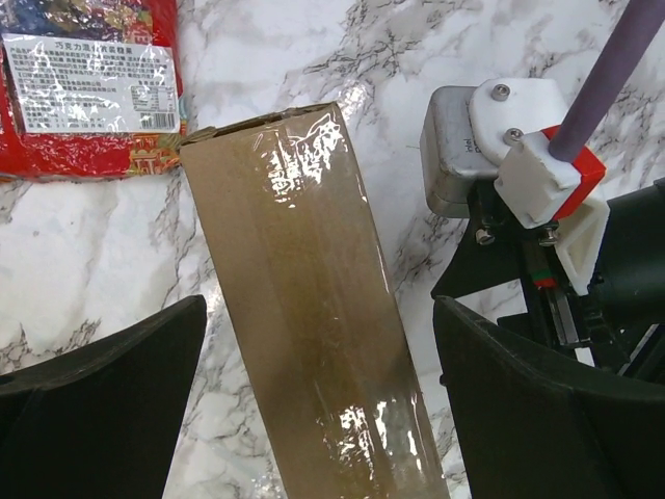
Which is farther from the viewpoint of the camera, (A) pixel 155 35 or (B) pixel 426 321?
(B) pixel 426 321

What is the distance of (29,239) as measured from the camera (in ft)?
1.017

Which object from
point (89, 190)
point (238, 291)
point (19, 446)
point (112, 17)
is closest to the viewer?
point (19, 446)

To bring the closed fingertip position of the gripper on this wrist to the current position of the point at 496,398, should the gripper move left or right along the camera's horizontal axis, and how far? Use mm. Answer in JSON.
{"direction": "right", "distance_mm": 43}

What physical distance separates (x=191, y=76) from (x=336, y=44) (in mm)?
117

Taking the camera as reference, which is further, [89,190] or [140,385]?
[89,190]

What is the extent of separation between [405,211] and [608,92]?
0.260m

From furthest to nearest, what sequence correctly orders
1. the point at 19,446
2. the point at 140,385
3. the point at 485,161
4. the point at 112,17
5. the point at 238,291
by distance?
the point at 112,17 > the point at 238,291 > the point at 485,161 > the point at 140,385 > the point at 19,446

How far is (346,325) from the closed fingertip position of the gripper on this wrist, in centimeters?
1.3

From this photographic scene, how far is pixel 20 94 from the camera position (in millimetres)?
268

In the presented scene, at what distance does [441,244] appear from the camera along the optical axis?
34.5 cm

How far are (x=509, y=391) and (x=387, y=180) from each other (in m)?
0.267

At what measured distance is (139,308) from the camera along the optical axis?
0.322m

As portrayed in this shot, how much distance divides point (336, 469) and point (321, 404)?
2.6 centimetres

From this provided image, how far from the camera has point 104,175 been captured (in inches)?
11.64

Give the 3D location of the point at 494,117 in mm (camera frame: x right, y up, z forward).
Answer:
(50, 43, 126)

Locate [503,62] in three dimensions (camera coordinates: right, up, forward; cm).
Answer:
(14.2, 16.2, 34.1)

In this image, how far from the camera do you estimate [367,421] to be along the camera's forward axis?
0.506 feet

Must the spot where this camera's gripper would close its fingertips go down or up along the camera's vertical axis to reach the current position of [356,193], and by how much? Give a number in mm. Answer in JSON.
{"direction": "up", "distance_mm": 41}

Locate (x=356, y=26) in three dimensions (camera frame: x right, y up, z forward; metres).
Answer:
(0.017, 0.184, 0.326)

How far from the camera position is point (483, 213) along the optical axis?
11.6 cm

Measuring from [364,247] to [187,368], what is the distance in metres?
0.073

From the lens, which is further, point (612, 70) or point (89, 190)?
point (89, 190)

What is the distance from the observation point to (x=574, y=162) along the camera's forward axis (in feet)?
0.305

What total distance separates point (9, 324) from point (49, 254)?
63mm

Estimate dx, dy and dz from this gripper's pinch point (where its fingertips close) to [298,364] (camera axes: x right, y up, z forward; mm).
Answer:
(-7, -22, 1)

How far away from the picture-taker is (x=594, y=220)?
0.386ft
